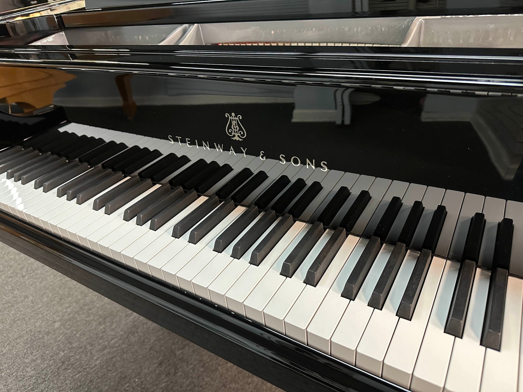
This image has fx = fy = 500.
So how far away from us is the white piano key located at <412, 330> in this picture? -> 43 centimeters
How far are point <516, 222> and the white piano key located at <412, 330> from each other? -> 13 centimeters
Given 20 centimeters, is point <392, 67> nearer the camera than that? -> no
